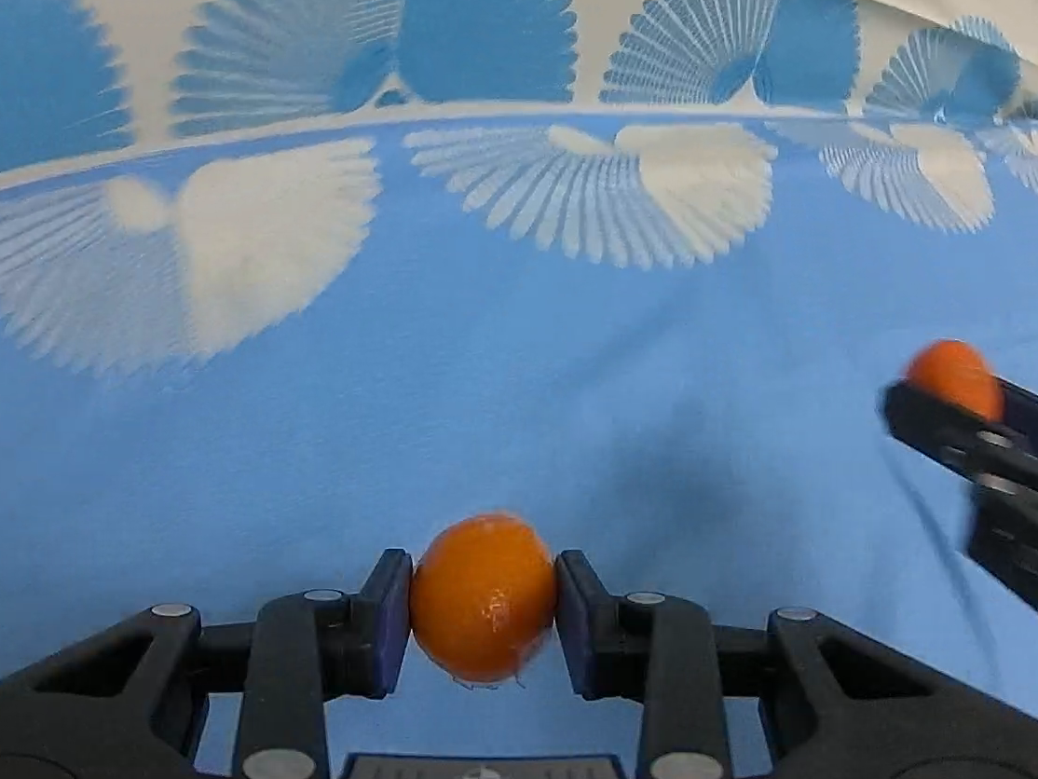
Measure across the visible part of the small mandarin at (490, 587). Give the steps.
Actual size ≈ 3.4 cm
Endpoints: (435, 661), (533, 530)
Apparent size = √((533 − 435)² + (661 − 530)²) = 164 px
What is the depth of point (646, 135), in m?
0.479
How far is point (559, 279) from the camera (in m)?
0.391
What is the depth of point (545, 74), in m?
0.448
